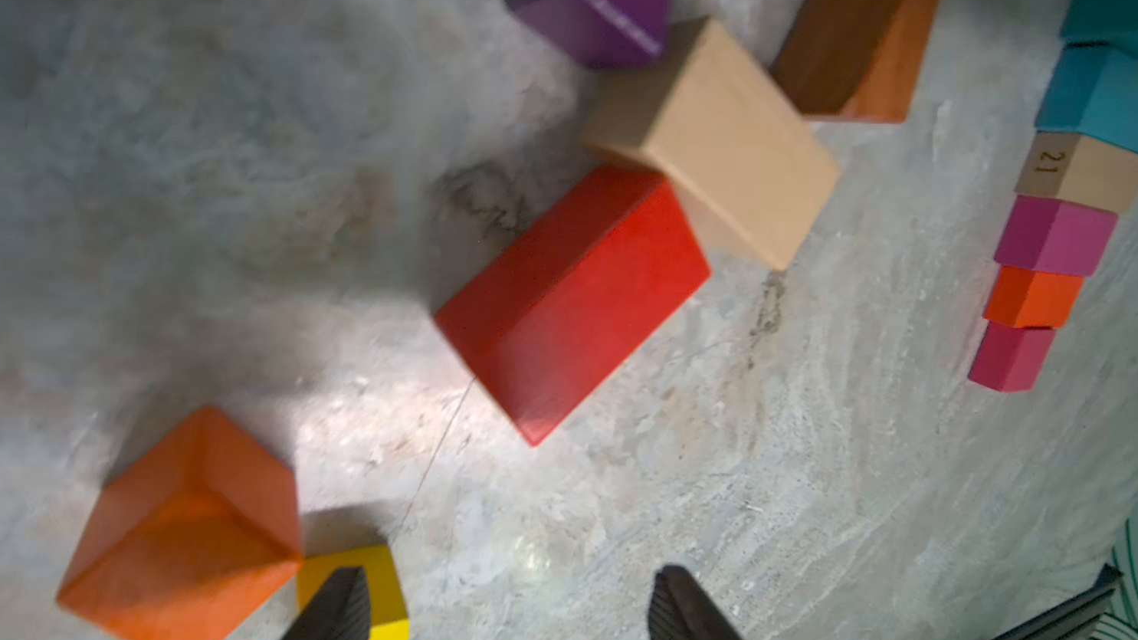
> Please work out how wide the glossy red block near (542, 325) is. Use cm.
3.7
> Please work out how wide the plain beige cuboid near (696, 118) is. Use cm.
3.2
> how long the glossy red block near (542, 325) in real life
Use cm.
5.7
> From where the camera stands, is the plain beige cuboid near (696, 118) or the beige block near (1084, 172) closer?
plain beige cuboid
